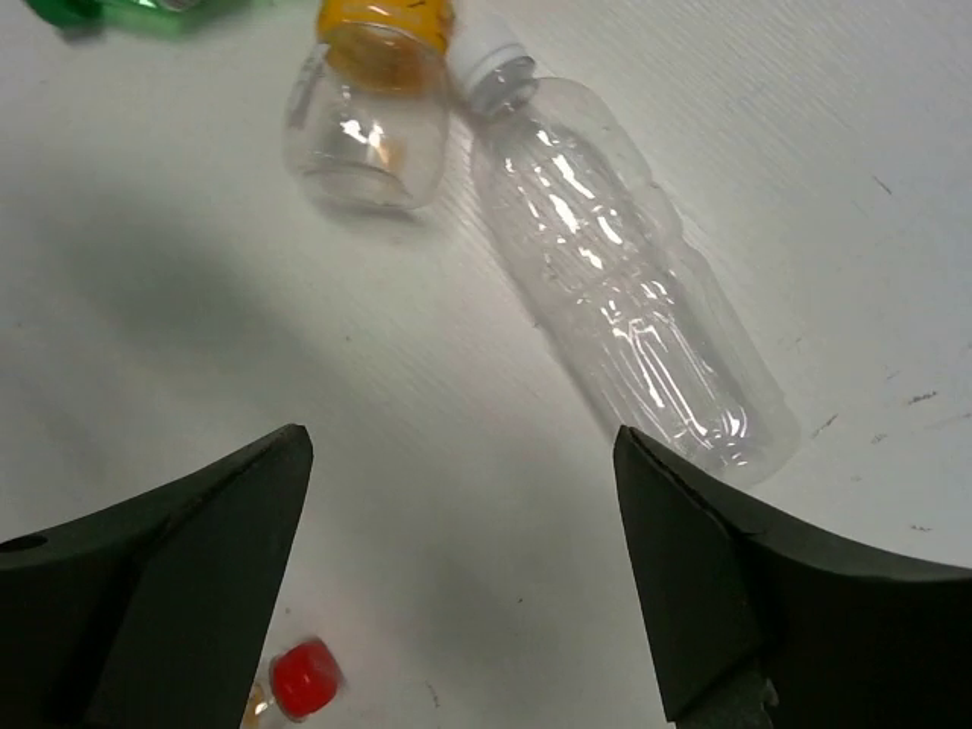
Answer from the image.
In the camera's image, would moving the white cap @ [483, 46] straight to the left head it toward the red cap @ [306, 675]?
yes
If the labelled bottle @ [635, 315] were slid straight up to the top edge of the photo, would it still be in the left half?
no
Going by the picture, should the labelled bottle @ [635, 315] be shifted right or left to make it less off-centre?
left
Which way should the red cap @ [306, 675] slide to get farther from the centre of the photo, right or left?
left
